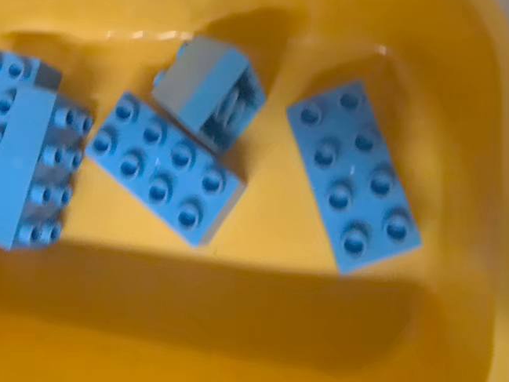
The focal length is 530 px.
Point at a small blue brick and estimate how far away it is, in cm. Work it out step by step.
Position in the image: (344, 151)
Edge pixels: (312, 190), (392, 163)
Size in pixels = sqrt((392 - 312)**2 + (190 - 163)**2) = 84 px
Actual size ~ 3.1 cm
Distance from the camera = focal length * actual size / size in pixels = 530 * 3.1 / 84 = 19.6 cm
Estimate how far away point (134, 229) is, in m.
0.240
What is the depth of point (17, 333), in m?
0.237
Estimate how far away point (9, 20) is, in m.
0.257
